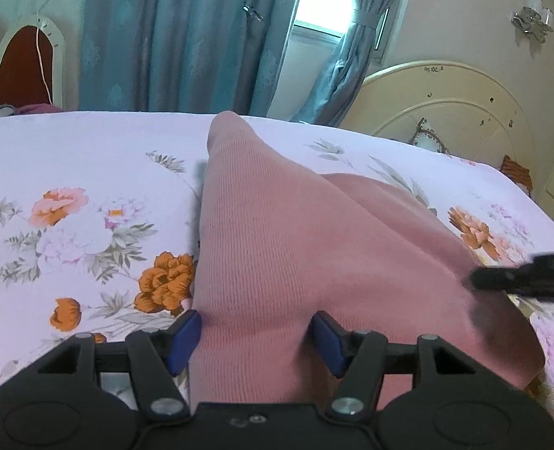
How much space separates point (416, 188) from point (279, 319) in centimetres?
36.6

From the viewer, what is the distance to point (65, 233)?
19.5 cm

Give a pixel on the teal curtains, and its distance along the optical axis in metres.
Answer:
(183, 38), 1.008 metres

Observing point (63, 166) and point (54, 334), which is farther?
point (63, 166)

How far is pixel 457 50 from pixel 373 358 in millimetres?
1762

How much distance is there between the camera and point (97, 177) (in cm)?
26.4

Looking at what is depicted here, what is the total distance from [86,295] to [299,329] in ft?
0.43

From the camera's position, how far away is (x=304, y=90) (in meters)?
1.29

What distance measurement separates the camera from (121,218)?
0.22 m

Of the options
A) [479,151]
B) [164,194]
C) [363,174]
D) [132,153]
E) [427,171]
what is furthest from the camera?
[479,151]

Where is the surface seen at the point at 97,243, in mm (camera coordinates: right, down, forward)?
(-131, 12, 195)

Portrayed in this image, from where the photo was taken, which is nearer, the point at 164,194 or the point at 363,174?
the point at 164,194

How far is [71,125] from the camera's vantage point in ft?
1.17

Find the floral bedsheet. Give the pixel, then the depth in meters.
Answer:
(60, 223), 0.202 meters

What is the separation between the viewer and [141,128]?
1.243 feet

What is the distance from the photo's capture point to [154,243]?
0.21 m

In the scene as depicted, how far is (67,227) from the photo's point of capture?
200 millimetres

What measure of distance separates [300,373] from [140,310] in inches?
3.91

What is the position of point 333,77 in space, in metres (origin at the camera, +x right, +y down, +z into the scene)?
(0.245, -0.628, 1.179)
